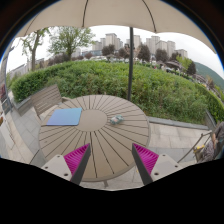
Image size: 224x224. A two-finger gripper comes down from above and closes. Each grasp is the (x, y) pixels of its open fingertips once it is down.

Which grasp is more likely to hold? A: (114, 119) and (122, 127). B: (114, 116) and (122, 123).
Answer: B

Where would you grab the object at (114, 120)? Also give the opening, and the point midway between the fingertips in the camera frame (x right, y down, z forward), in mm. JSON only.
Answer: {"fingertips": [[111, 117], [118, 125]], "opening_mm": 87, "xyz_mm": [16, 62, 573]}

